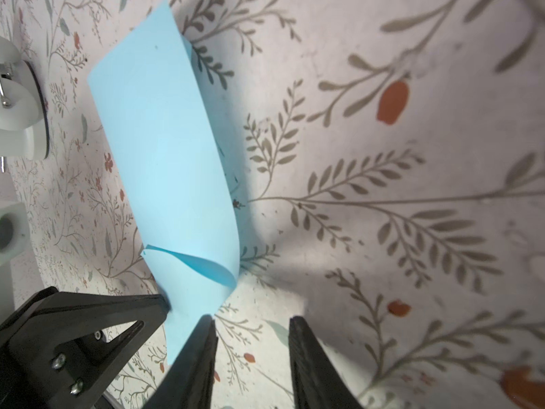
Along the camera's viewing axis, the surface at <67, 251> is 31.6 cm out.
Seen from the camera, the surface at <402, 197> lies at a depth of 7.2 cm.
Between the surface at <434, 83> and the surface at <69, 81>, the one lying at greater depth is the surface at <69, 81>.
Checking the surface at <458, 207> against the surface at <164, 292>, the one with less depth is the surface at <458, 207>.
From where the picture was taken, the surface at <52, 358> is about 12.6 cm away.
